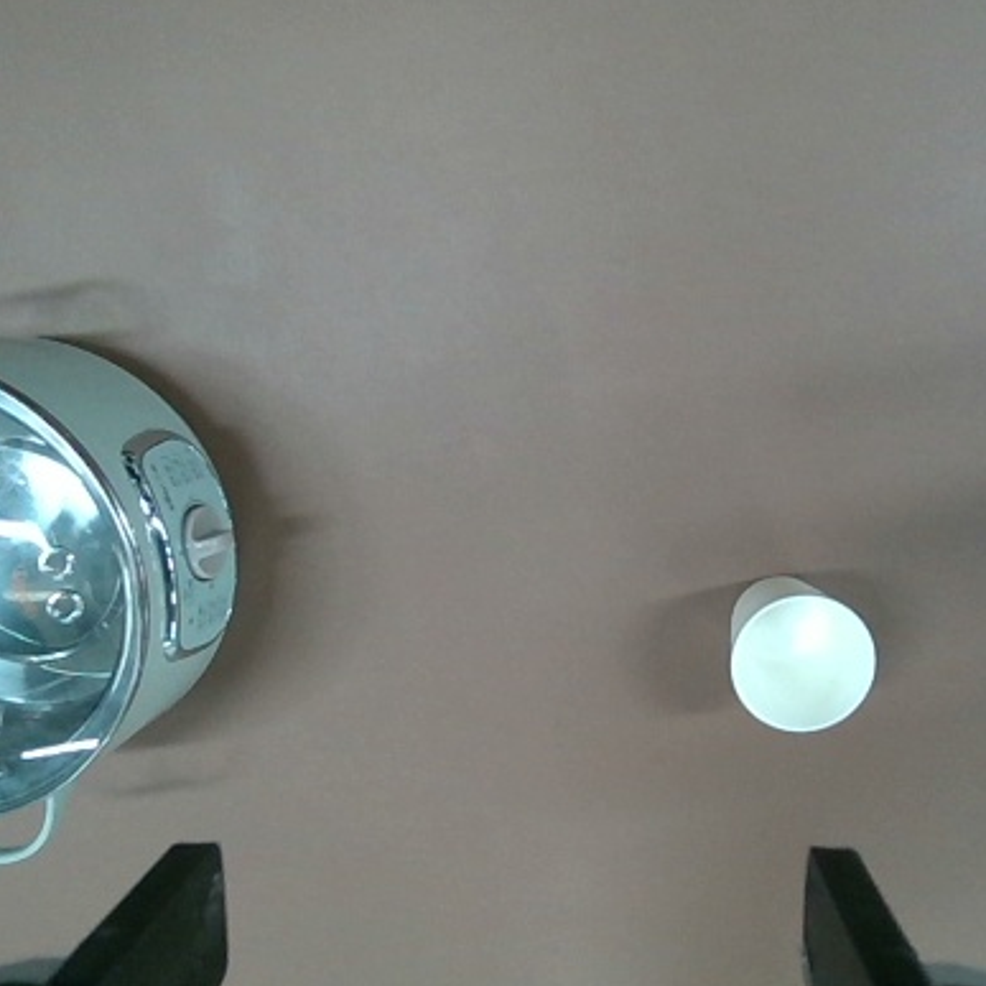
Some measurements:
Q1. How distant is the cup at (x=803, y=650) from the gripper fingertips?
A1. The cup at (x=803, y=650) is 37.6 centimeters away.

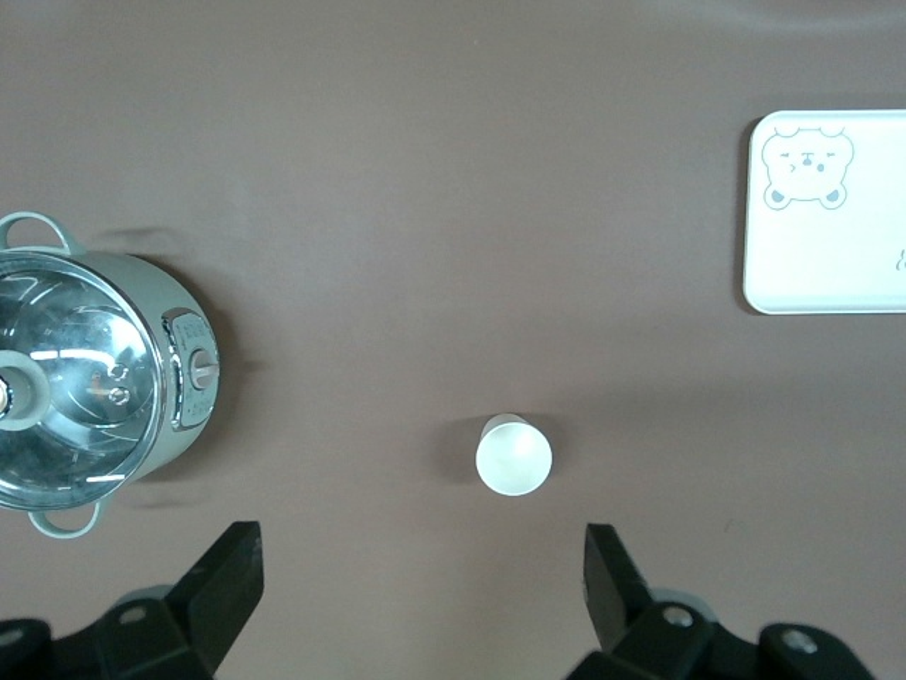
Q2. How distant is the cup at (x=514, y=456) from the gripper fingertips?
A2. The cup at (x=514, y=456) is 39.2 centimeters away.

